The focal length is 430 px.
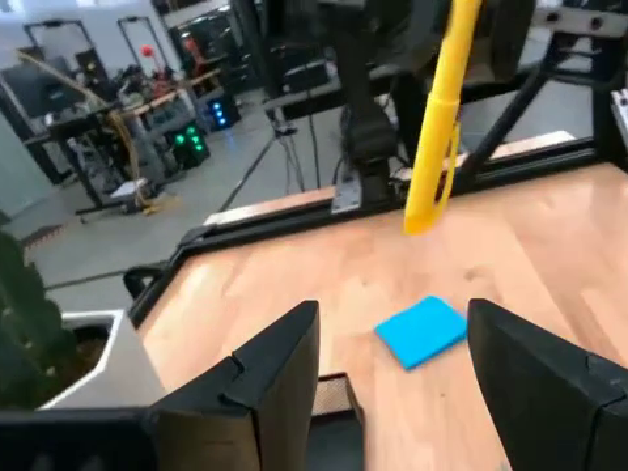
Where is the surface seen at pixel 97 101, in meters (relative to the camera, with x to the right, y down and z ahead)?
(-2.257, -1.407, 4.644)

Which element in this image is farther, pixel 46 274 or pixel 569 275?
pixel 46 274

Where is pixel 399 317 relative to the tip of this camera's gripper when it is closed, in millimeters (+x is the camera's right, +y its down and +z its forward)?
(74, 69, 348)

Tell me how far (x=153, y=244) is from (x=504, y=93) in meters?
3.02

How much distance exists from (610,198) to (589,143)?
0.17 meters

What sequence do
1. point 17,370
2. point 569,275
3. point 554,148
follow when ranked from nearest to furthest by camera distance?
point 17,370, point 569,275, point 554,148

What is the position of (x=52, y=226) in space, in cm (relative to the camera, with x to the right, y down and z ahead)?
(-281.3, -9.1, 482.5)

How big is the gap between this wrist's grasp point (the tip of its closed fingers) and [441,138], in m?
0.08

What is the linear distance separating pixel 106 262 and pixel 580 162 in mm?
3493

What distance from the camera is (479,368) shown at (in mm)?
94

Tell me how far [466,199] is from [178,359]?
0.48 m

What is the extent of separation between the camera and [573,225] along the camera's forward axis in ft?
1.66

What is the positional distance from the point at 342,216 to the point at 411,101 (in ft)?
1.80

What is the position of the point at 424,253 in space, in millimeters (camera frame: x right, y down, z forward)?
(150, 24, 563)

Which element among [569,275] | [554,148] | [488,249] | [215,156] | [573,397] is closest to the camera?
[573,397]

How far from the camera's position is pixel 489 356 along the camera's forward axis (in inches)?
3.45

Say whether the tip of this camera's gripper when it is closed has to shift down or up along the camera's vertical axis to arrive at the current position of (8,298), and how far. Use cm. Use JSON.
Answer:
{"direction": "down", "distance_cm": 2.3}

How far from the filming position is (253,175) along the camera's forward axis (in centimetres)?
430.3

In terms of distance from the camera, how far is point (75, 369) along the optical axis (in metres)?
0.34

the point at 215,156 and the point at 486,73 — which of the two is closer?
the point at 486,73

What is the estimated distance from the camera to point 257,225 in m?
0.80

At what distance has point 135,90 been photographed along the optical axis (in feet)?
17.23

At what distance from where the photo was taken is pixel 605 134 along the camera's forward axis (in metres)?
0.60

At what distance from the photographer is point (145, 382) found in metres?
0.36

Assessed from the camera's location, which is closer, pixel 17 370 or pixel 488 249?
pixel 17 370

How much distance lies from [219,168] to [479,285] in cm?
480.0

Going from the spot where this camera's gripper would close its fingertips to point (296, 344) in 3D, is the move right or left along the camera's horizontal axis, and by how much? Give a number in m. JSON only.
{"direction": "left", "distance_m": 0.023}
